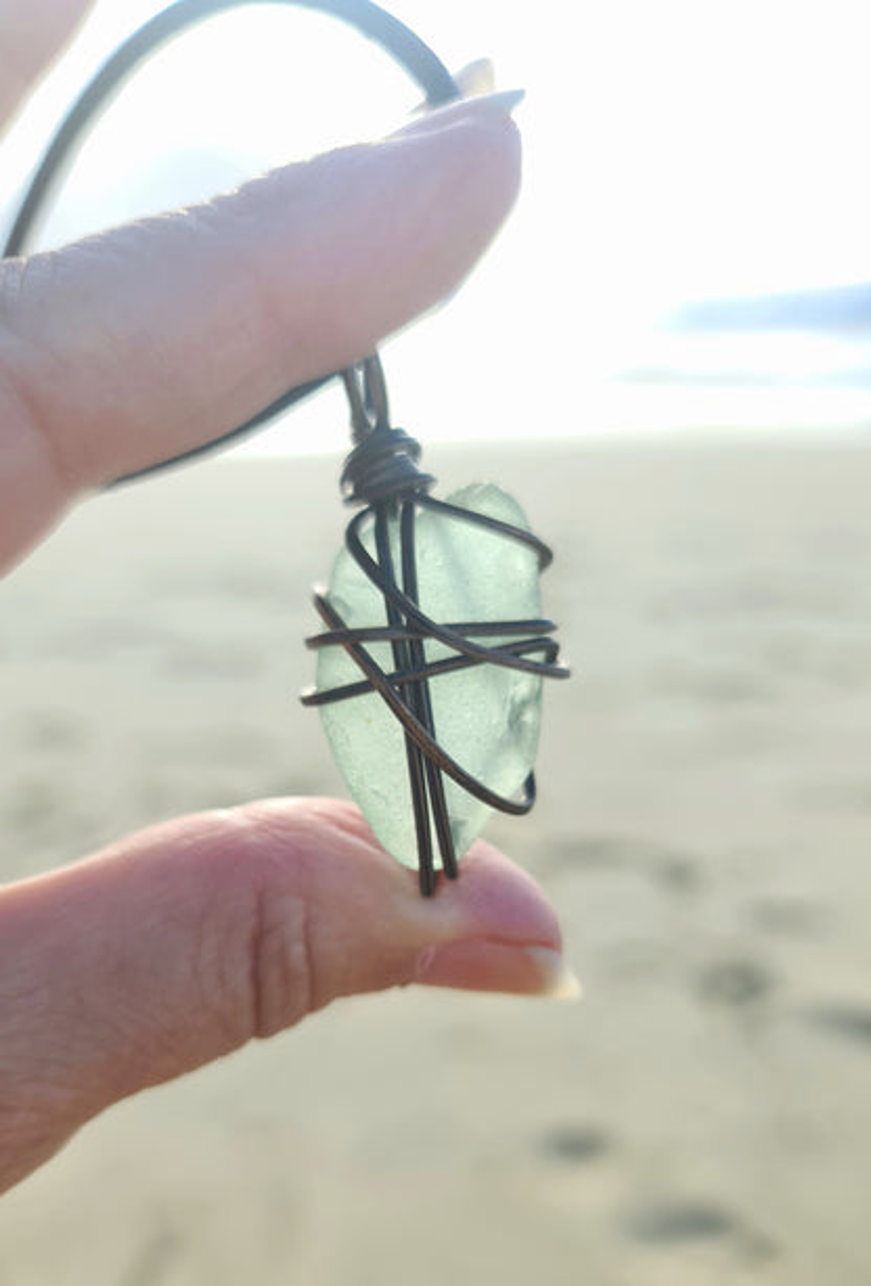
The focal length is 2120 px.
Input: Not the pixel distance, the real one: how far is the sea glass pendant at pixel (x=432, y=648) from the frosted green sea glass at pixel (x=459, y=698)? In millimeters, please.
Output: 6 millimeters
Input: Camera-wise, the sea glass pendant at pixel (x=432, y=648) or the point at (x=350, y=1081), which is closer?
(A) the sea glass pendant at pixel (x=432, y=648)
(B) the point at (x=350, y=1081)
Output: (A)
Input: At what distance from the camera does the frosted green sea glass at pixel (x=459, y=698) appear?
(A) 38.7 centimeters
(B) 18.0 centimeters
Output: (B)
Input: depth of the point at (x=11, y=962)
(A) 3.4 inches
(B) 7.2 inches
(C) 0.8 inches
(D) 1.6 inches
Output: (B)
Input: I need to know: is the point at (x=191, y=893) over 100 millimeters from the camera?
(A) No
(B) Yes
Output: (B)
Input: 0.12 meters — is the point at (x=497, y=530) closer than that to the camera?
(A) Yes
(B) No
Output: (B)
